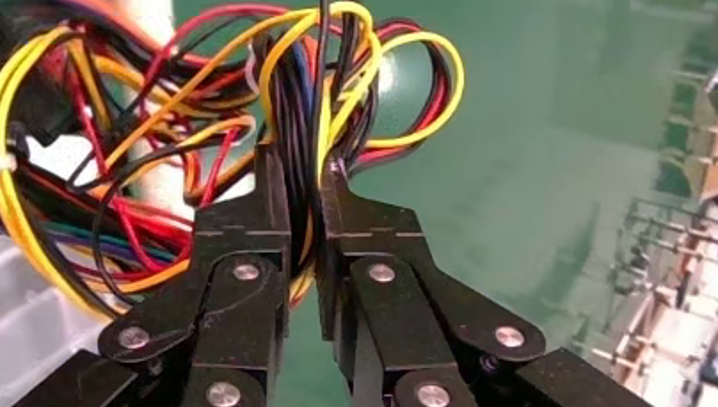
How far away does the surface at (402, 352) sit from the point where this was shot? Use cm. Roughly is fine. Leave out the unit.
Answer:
10
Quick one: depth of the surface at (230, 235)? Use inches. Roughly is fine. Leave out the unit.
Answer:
5
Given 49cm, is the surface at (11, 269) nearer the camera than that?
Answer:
Yes.
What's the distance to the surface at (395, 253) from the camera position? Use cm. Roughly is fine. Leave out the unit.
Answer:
12
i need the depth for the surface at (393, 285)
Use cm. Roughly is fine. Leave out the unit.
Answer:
11
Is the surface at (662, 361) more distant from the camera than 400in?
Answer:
No.
